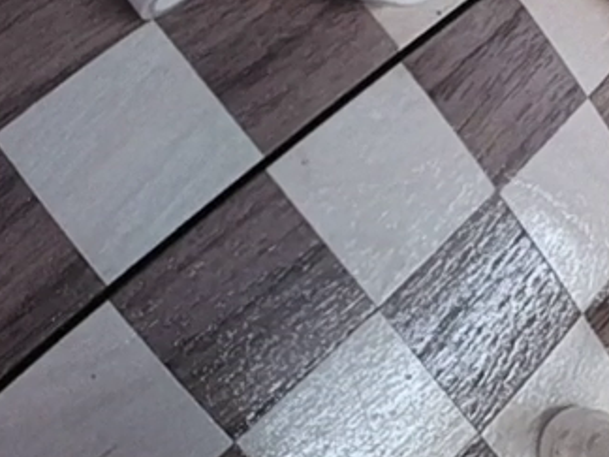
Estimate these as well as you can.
Of the spot at (138, 320) and the spot at (559, 198), which sits deeper in the scene?
=> The spot at (559, 198) is deeper.
How far off is the spot at (570, 330) from whoever took this picture, in cm?
=> About 11.6 centimetres.
Tell me the distance from the camera to the spot at (237, 454). (in cm)
=> 9.6 centimetres.
Find the depth of the spot at (318, 224). (in cm)
=> 10.3 centimetres from the camera.
